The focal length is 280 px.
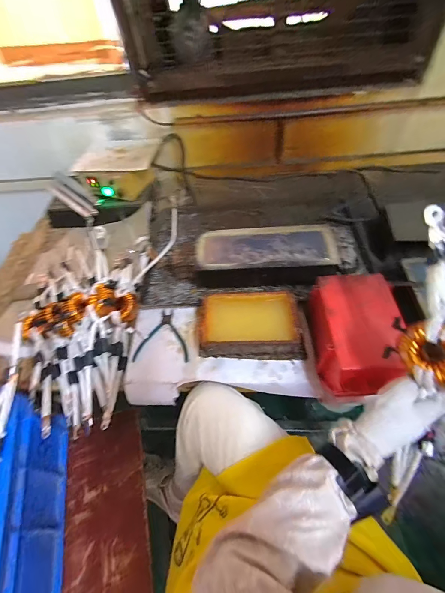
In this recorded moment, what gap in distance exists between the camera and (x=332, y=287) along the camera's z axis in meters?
0.572

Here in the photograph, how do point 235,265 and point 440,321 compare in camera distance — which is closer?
point 440,321

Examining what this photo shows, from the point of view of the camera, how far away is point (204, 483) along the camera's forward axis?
1.665 ft

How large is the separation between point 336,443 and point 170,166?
3.371 ft

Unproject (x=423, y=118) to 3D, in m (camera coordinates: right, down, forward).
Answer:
(0.670, -0.594, 0.937)

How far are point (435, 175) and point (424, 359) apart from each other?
3.372 ft

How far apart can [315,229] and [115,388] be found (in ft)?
2.004

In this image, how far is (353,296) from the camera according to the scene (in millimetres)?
561

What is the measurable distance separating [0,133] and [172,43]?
70.2 cm

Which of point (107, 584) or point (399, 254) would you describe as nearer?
point (107, 584)

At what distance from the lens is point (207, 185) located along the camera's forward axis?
3.448 feet

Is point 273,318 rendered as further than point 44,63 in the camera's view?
No

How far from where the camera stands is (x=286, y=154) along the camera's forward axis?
1025 mm

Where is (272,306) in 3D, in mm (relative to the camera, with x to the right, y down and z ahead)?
(112, 24, 632)

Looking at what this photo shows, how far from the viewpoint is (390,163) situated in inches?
41.77

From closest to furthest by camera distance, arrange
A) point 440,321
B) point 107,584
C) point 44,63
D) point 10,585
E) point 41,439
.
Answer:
point 440,321 < point 10,585 < point 107,584 < point 41,439 < point 44,63

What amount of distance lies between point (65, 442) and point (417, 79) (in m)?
1.396

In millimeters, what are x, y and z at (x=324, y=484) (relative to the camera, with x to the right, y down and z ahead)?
(113, 210, 314)

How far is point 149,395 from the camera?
60.3 cm

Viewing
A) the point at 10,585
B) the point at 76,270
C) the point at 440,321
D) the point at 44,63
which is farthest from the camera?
the point at 44,63

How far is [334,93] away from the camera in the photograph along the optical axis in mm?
915

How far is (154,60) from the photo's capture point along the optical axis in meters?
0.841

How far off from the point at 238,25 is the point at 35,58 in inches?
26.87
